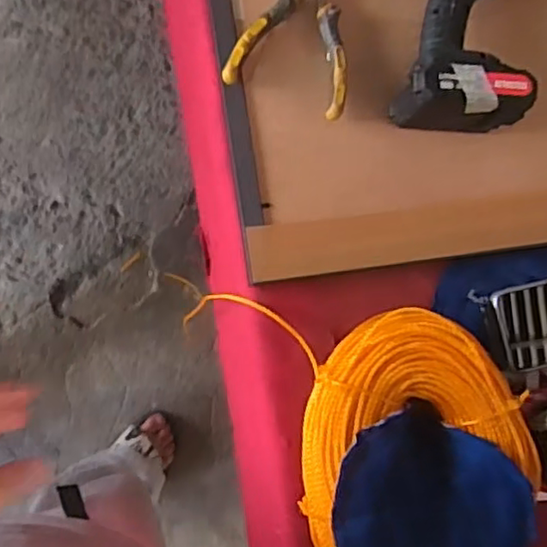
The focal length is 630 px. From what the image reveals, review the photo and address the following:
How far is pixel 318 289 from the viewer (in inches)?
23.42

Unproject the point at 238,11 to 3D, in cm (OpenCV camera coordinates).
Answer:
(-3.3, -24.3, 57.8)

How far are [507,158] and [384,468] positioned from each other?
0.325 meters

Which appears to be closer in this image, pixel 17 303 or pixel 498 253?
pixel 498 253

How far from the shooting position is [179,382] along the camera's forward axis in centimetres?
132.1

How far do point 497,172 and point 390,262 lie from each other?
142mm

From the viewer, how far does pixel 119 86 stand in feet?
4.370

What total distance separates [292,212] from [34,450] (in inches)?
36.46

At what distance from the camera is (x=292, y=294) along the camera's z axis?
58.8 centimetres

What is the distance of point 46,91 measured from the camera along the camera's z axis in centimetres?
129.9

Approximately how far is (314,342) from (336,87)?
0.231 metres

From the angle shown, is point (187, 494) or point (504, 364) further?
point (187, 494)

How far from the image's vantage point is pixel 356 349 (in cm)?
53.6

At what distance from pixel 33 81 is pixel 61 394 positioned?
2.175 ft

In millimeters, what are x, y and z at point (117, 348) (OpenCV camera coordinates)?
(-327, 157, 1307)

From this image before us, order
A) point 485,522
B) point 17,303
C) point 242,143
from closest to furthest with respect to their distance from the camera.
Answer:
point 485,522, point 242,143, point 17,303

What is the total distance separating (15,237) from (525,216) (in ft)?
3.318

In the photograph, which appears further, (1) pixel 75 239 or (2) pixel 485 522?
(1) pixel 75 239

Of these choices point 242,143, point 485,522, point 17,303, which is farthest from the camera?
point 17,303

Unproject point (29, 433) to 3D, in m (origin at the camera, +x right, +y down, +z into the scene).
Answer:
(-0.489, 0.319, 1.244)

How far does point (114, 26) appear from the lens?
1.335 metres

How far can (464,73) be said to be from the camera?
21.39 inches

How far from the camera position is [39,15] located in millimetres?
1309
